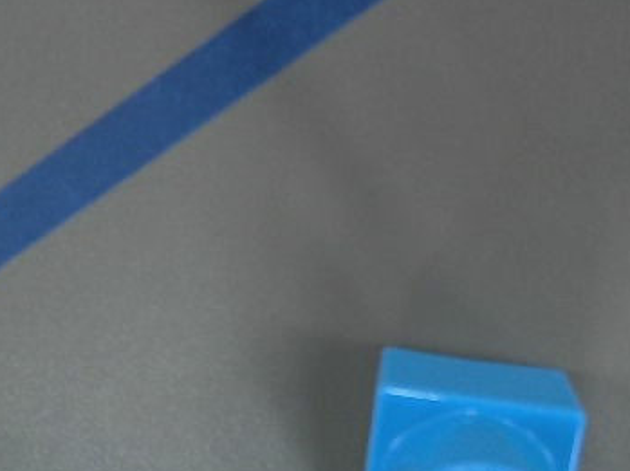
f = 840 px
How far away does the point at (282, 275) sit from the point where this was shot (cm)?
14.6 cm
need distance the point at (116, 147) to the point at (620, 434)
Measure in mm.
102 mm
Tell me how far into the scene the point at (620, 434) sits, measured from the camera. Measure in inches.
5.8 in
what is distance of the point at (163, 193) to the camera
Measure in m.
0.146 m
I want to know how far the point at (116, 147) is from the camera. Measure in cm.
14.5 cm
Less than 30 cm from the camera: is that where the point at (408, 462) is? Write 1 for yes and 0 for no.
1
